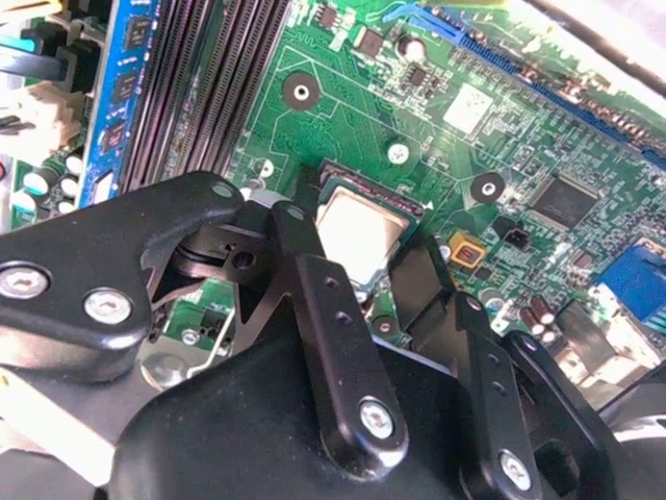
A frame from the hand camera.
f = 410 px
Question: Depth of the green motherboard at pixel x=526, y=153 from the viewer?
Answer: 14.4cm.

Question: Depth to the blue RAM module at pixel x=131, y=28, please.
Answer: 10.0cm.

